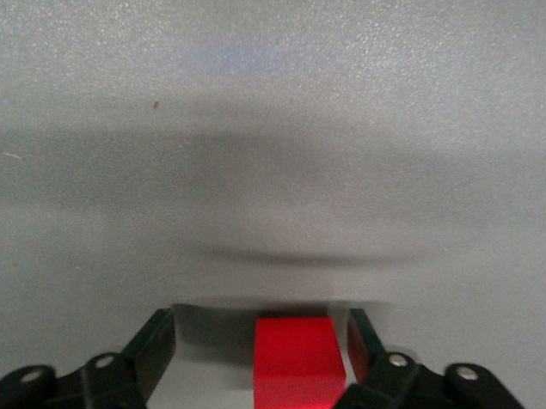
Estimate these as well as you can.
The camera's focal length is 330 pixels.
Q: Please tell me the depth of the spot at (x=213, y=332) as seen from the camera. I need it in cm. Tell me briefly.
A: The scene depth at the spot at (x=213, y=332) is 15.4 cm.
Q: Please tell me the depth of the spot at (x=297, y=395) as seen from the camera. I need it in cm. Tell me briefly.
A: The scene depth at the spot at (x=297, y=395) is 12.5 cm.
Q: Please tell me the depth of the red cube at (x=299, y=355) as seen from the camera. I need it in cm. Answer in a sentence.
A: The scene depth at the red cube at (x=299, y=355) is 13.2 cm.
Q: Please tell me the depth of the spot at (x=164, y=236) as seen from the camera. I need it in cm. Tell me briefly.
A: The scene depth at the spot at (x=164, y=236) is 13.9 cm.
